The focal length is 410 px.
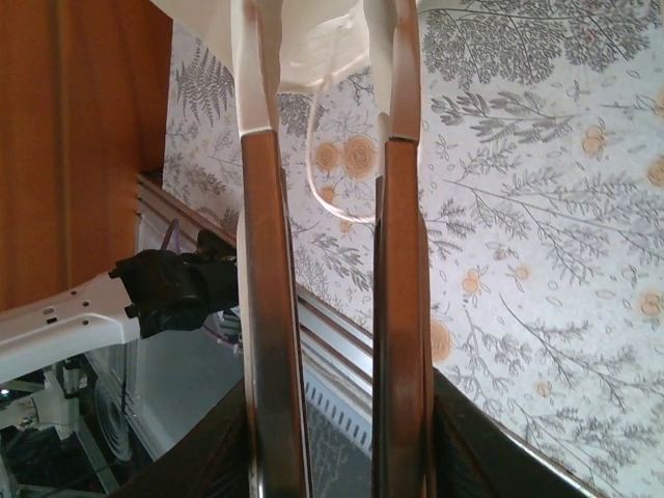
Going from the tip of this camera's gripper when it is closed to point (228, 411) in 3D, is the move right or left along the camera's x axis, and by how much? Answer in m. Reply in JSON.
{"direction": "left", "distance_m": 0.020}

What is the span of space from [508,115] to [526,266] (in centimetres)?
10.9

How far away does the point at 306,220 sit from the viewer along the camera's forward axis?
17.45 inches

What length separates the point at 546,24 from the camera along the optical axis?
0.26 m

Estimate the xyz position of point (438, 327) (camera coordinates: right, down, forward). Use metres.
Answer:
(0.091, 0.065, 0.352)

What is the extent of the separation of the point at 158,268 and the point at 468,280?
310 mm

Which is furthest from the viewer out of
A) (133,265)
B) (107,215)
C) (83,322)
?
(107,215)

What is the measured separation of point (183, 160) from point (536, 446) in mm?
560

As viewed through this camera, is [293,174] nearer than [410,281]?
No

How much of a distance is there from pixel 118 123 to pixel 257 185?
26.65 inches

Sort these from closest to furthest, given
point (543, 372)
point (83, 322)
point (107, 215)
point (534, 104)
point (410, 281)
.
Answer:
point (410, 281) < point (534, 104) < point (543, 372) < point (83, 322) < point (107, 215)

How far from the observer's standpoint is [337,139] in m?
0.40

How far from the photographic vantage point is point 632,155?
0.798 ft

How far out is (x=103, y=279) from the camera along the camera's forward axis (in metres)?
0.40

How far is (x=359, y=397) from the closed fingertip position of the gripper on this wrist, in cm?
34.8

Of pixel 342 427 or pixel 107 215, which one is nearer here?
pixel 342 427

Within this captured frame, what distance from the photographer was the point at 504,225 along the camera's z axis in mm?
301

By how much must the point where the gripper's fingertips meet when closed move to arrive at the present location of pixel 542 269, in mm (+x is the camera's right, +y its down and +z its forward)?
(147, -20, 192)

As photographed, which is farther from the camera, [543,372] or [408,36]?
[543,372]

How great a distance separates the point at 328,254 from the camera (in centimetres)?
42.9

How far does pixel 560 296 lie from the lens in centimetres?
28.2

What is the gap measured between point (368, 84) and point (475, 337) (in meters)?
0.24

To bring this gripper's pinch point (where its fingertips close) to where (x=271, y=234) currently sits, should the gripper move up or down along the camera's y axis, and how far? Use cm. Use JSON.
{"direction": "up", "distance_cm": 3.6}

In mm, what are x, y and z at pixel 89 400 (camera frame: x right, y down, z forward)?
(-755, 459, 1239)

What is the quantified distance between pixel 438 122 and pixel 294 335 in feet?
0.95

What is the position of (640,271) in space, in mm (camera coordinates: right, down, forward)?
(191, 11, 249)

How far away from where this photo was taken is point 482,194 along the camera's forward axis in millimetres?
308
